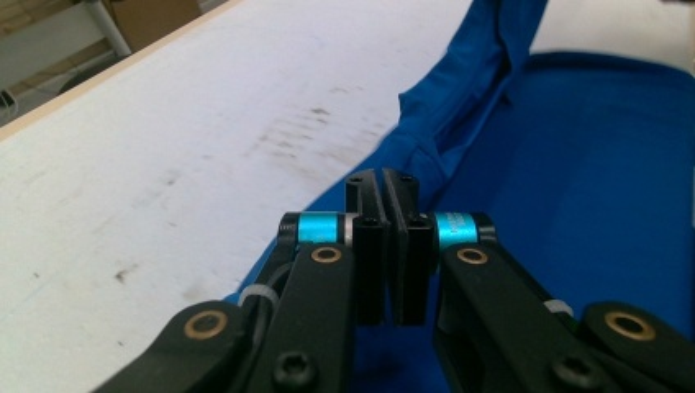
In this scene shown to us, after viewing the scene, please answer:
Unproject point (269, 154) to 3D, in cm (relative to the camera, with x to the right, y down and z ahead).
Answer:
(-5.8, -3.1, 26.4)

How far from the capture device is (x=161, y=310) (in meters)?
0.19

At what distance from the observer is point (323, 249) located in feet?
0.24

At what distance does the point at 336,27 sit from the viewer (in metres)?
0.40

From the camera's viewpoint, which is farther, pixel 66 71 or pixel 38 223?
pixel 66 71

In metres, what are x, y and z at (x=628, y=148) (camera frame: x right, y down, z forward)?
(0.173, -0.030, 0.218)

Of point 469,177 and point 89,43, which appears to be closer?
point 469,177

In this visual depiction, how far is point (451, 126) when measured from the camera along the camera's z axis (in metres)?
0.21

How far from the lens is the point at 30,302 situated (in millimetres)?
204

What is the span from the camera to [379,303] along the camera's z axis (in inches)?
3.41

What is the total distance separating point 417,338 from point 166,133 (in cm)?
26.2

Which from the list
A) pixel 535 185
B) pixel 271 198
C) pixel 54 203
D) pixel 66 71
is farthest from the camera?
pixel 66 71

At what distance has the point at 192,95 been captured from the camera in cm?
34.0

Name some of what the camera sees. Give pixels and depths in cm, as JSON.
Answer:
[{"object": "blue cloth", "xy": [574, 164], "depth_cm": 21.5}]

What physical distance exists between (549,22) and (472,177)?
239mm

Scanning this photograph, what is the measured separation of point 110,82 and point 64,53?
150.1cm

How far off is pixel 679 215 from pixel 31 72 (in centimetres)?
192.1

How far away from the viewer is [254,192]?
9.45 inches
